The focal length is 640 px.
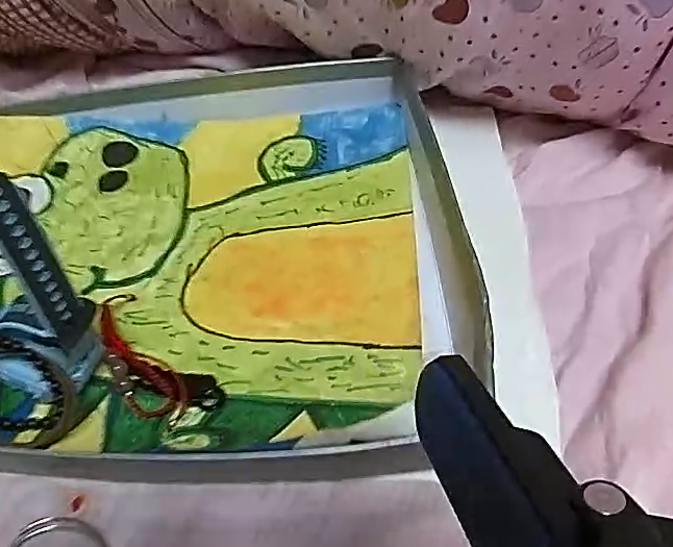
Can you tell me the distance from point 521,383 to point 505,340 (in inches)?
0.93

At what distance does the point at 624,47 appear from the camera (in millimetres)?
287

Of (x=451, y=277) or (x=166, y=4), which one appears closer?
(x=451, y=277)

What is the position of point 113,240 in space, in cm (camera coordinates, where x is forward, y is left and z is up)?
(33.0, 12.0, 1.7)

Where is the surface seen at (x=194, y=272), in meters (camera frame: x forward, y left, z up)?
(0.313, 0.070, 0.000)

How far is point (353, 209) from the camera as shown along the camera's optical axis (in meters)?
0.337

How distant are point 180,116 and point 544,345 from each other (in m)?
0.260

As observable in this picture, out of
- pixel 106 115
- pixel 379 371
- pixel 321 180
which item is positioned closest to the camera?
pixel 379 371

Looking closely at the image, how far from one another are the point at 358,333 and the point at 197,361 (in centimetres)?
7.2

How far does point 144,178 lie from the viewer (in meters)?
0.362

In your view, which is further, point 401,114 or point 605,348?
point 401,114

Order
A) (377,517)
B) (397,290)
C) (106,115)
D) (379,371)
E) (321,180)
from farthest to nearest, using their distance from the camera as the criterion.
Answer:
(106,115)
(321,180)
(397,290)
(379,371)
(377,517)

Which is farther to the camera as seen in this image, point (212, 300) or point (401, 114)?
point (401, 114)

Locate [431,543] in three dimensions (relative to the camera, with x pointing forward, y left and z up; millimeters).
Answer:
(218, -39, -97)

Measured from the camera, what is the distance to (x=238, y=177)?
357 mm

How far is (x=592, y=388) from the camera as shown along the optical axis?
259 millimetres

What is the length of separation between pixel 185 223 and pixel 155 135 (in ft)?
0.273

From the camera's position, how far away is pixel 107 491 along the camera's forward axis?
23.3 cm

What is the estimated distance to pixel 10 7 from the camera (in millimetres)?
373

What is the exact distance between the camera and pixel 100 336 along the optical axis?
27.3 cm

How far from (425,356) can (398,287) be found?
0.137 feet

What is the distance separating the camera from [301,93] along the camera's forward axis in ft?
1.261

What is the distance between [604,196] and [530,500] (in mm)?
293
